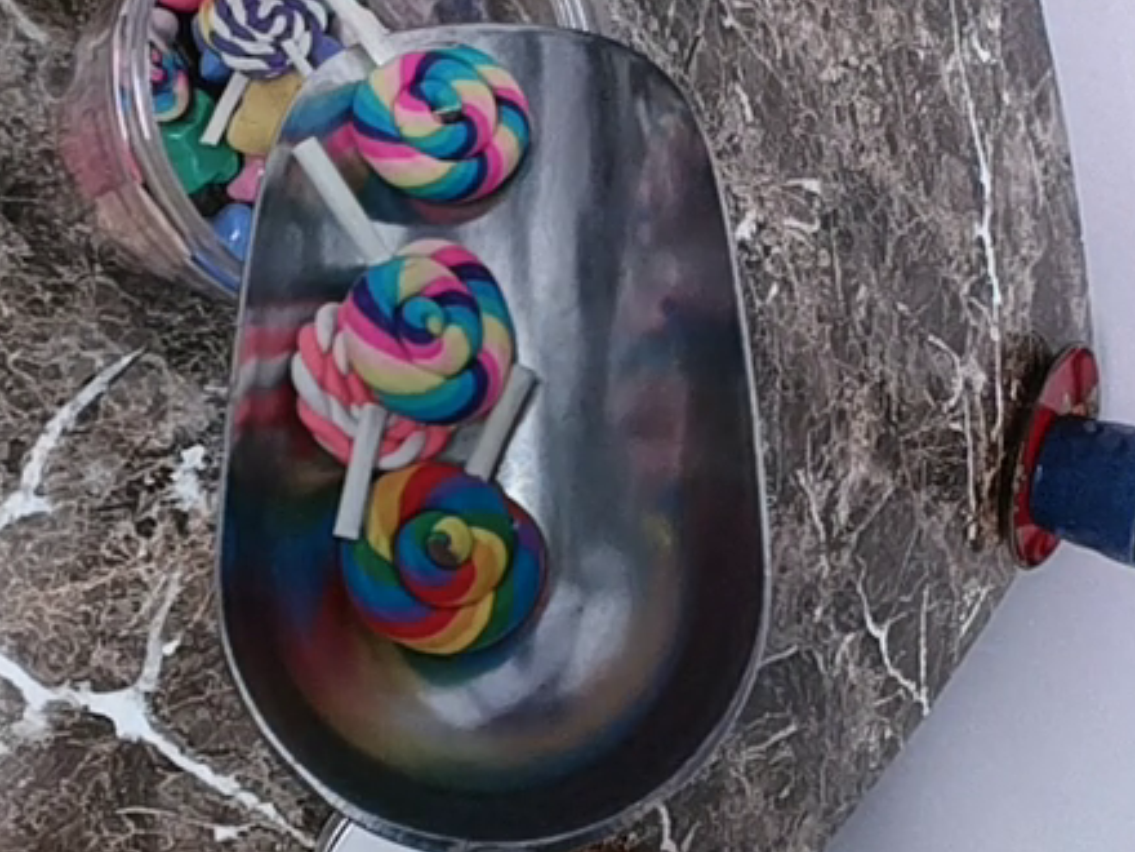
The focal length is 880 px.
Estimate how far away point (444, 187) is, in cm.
11.5
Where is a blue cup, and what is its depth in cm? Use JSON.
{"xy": [1102, 478], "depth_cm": 46.0}
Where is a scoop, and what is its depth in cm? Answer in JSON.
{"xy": [499, 760], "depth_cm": 9.3}
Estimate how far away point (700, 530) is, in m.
0.10
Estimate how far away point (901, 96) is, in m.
0.35
